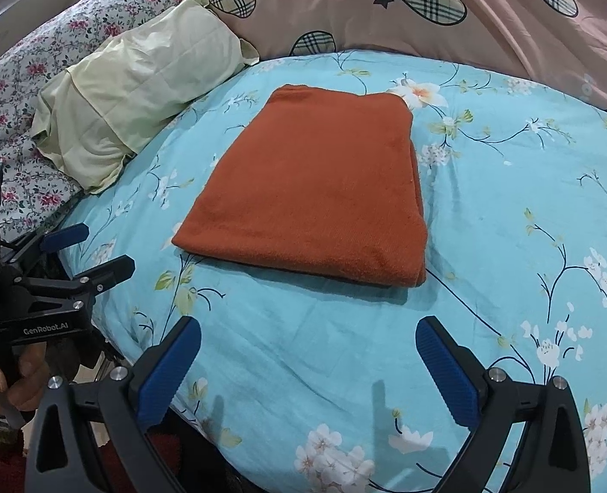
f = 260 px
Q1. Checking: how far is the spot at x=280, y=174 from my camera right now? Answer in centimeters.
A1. 26.2cm.

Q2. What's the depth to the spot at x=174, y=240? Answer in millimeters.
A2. 258mm.

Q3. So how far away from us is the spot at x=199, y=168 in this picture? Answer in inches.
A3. 14.9in.

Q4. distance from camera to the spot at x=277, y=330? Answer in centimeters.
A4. 19.9cm.

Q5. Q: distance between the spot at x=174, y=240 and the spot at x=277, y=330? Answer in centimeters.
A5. 15.0cm.

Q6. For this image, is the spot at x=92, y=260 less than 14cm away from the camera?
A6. No.

